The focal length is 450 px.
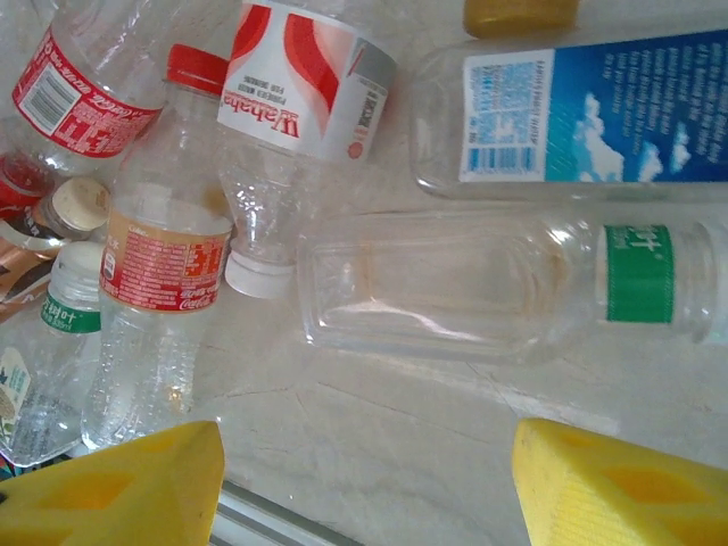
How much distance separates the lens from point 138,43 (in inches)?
8.86

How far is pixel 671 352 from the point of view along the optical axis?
182 mm

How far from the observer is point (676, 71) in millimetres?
122

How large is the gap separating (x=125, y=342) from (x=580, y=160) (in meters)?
0.232

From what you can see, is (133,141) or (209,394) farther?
(209,394)

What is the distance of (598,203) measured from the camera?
0.181 meters

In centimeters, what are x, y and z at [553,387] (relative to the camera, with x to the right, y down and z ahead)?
(8.9, 5.2, 20.4)

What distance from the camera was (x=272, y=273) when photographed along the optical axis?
21.4 centimetres

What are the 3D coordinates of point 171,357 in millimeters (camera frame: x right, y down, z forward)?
(-107, 48, 255)

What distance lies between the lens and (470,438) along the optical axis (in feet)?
0.737

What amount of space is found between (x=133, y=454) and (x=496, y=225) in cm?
17.1

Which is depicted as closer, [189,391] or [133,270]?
[133,270]

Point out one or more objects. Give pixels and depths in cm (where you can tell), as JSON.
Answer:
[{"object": "clear square-sided bottle", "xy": [455, 283]}, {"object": "blue-labelled bottle", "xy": [592, 114], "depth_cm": 13.2}, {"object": "red-and-white-labelled bottle", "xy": [302, 96], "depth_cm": 16.5}]

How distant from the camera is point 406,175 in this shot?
0.216m

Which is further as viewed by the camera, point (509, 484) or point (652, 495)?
point (509, 484)

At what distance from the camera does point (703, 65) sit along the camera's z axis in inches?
4.70

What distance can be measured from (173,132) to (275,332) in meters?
0.126

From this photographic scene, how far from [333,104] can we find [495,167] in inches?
2.55
